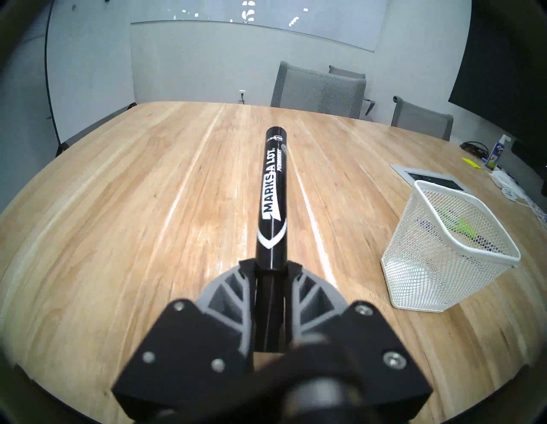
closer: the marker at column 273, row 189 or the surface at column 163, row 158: marker at column 273, row 189
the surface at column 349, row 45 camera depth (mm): 2035
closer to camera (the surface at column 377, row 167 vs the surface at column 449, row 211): surface at column 449, row 211
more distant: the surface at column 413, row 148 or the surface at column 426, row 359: surface at column 413, row 148
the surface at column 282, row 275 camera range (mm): 115
